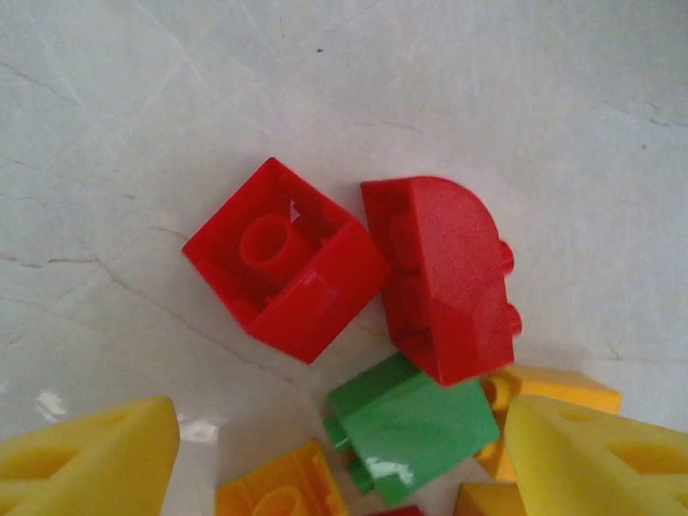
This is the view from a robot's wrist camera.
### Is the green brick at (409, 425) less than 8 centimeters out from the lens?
No.

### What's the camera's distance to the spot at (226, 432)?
11.5 centimeters.

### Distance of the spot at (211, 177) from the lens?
10.4 centimeters.

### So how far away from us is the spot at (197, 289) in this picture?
10.7 centimeters.

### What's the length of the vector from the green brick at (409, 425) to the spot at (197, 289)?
6.5 centimeters.

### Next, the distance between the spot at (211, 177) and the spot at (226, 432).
6.8 centimeters.

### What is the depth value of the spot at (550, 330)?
13.7 centimeters.

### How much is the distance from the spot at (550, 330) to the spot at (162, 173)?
12.5 centimeters.

